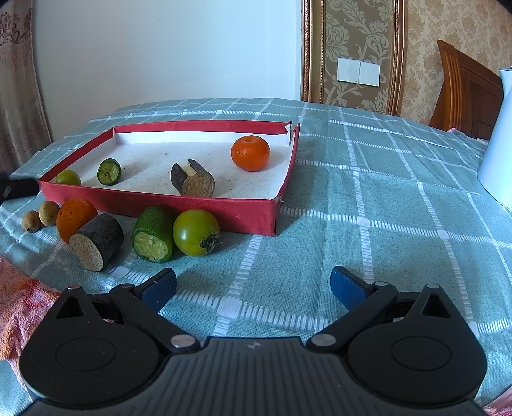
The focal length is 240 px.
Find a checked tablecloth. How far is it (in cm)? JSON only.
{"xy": [368, 192], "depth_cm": 23.6}
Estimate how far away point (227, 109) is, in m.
0.518
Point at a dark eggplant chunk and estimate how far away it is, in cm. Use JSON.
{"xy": [98, 242], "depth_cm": 14.5}
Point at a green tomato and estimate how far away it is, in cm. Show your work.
Pixel: (196, 232)
Edge pixels: (193, 209), (200, 256)
Apparent size = sqrt((200 - 193)^2 + (256 - 209)^2) = 48 px
Physical size: about 3.4 cm
Distance from the camera = focal length * physical size / apparent size = 240 * 3.4 / 48 = 17.0 cm
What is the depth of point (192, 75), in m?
0.775
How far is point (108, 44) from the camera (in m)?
0.655
